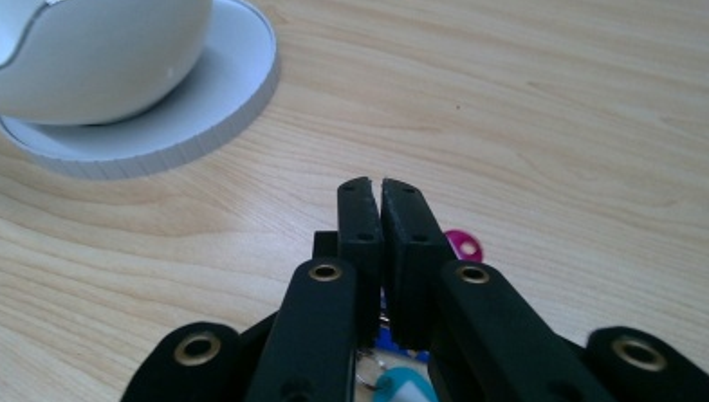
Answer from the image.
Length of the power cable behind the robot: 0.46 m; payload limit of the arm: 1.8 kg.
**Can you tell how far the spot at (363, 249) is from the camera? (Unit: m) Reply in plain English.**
The camera depth at the spot at (363, 249) is 0.080 m.

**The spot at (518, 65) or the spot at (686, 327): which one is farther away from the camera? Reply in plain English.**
Of the spot at (518, 65) and the spot at (686, 327), the more remote from the camera is the spot at (518, 65).

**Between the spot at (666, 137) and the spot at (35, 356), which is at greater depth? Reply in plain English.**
Of the pair the spot at (666, 137) and the spot at (35, 356), the one farther out is the spot at (666, 137).

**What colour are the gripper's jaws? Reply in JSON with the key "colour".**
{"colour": "black"}

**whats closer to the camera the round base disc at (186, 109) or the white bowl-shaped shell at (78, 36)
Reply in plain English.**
Between the round base disc at (186, 109) and the white bowl-shaped shell at (78, 36), the lens is nearest to the white bowl-shaped shell.

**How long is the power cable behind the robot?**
The power cable behind the robot is 0.46 m long.

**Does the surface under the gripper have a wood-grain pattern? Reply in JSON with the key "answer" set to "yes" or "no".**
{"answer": "yes"}

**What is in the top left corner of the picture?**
It is a smooth, rounded white object sitting on a round disc-like base.

